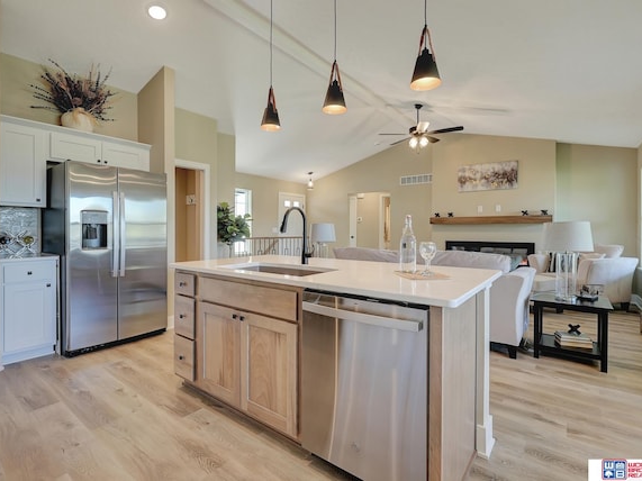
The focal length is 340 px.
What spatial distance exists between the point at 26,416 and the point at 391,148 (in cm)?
795

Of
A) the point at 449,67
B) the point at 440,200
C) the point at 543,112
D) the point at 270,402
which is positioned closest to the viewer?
the point at 270,402

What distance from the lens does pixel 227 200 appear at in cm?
587

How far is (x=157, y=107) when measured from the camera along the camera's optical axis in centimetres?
394

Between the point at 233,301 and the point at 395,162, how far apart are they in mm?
7086

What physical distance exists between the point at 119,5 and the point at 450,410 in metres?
3.99

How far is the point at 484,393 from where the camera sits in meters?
1.80

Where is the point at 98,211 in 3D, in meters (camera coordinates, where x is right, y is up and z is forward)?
(-2.17, 0.28, 3.25)

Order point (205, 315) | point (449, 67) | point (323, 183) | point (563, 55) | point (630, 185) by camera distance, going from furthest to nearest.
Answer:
point (323, 183)
point (630, 185)
point (449, 67)
point (563, 55)
point (205, 315)

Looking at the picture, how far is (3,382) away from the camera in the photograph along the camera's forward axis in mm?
2562

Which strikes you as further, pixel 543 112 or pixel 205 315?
pixel 543 112

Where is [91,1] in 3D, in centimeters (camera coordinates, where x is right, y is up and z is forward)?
(-202, 210, 294)

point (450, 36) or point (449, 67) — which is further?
point (449, 67)

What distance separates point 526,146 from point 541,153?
27 cm

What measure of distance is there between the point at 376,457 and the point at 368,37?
3418mm

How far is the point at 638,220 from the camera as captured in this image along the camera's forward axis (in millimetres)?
5484

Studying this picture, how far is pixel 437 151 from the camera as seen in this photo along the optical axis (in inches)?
284

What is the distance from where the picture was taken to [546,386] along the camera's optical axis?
8.55ft

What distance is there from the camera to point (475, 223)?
6664 mm

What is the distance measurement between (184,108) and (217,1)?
1.93m

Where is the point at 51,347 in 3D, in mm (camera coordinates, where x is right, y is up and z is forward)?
(-2599, -1033, 3200)

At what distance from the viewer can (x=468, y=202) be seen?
6835 mm

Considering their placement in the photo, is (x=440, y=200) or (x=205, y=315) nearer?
(x=205, y=315)
